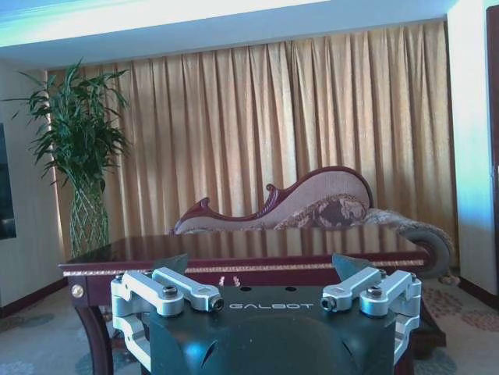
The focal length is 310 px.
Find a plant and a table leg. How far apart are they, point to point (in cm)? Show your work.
Plant: pixel (76, 134), depth ≈ 247.4 cm
Table leg: pixel (90, 316), depth ≈ 107.9 cm
Gap across the image ≈ 122.2 cm
Depth gap = 247.4 − 107.9 = 139.5 cm
Distance = √(gap across the image² + depth gap²) = √(122.2² + 139.5²) = 185.5 cm
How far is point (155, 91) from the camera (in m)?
3.188
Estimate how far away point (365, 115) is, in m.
2.972
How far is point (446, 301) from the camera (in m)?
2.267
